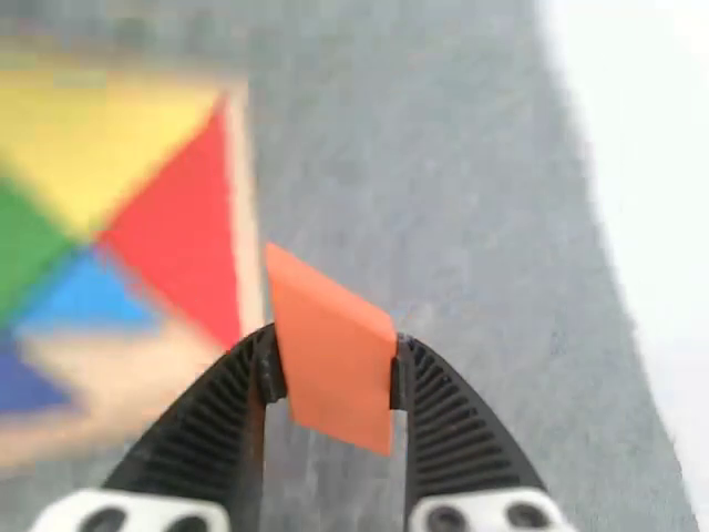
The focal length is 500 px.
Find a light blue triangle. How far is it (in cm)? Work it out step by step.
Location: (86, 294)
Edges: (85, 251), (86, 328)
Apparent span = sqrt((86 - 85)^2 + (328 - 251)^2) = 77 px
Actual span: about 2.6 cm
Depth = focal length * actual span / apparent span = 500 * 2.6 / 77 = 16.9 cm
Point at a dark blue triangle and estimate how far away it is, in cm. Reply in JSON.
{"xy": [28, 392], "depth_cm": 15.1}
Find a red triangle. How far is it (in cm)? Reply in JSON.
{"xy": [171, 235], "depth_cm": 18.0}
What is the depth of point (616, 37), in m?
0.319
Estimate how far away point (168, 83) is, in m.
0.188
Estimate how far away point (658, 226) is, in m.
0.336
